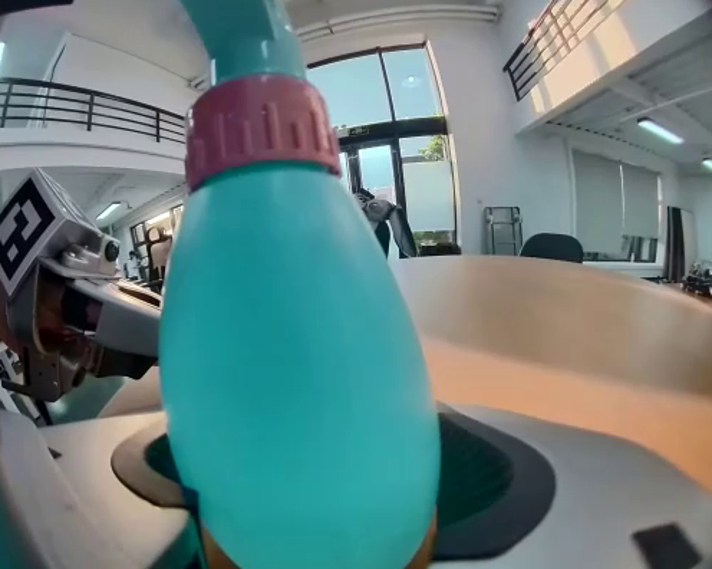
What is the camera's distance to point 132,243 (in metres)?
4.957

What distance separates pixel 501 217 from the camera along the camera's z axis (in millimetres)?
3231

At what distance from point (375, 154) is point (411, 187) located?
33.64 inches

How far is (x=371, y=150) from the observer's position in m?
3.570

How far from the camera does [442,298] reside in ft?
1.264

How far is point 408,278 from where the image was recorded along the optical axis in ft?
1.731

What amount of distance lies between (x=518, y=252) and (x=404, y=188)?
2196 mm

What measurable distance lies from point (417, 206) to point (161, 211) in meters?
6.462

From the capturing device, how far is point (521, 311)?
305 mm

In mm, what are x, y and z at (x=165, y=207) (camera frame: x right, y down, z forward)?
(-4979, -2170, 4351)

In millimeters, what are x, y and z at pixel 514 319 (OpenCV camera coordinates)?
(230, 47, 283)

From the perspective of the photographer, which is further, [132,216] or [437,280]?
[132,216]

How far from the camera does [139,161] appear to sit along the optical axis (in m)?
2.071

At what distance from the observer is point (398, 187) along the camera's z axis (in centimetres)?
367.8

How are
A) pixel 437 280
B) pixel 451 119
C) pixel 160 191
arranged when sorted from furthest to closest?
1. pixel 160 191
2. pixel 451 119
3. pixel 437 280

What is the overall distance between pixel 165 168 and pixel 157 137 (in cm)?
61.4

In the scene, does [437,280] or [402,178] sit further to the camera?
[402,178]

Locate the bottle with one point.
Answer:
(289, 359)
